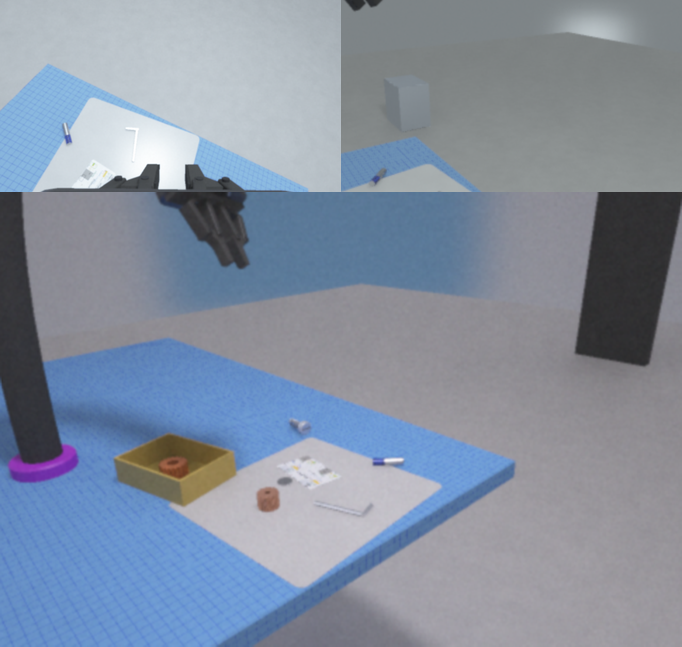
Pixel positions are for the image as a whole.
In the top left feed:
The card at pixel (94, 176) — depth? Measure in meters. 0.409 m
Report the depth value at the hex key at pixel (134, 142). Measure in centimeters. 45.0 cm
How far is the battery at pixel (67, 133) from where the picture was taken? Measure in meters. 0.427 m
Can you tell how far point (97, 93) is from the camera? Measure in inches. 19.3 in
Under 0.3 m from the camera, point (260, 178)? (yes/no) No
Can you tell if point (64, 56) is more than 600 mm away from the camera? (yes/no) Yes
